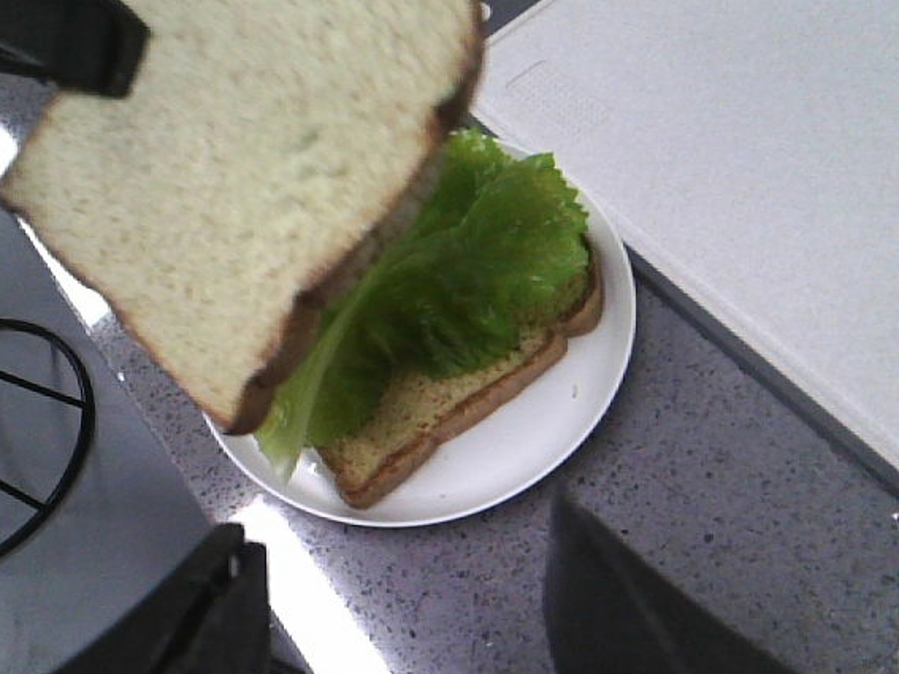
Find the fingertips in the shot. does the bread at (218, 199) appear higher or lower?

Higher

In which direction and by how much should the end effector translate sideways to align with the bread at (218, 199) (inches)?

Left: 2 inches

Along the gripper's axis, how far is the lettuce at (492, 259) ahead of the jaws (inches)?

Approx. 8 inches

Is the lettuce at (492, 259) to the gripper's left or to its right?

Right

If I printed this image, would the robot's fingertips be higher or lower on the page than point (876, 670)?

Higher

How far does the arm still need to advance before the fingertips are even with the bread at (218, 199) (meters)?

Approx. 0.11 meters

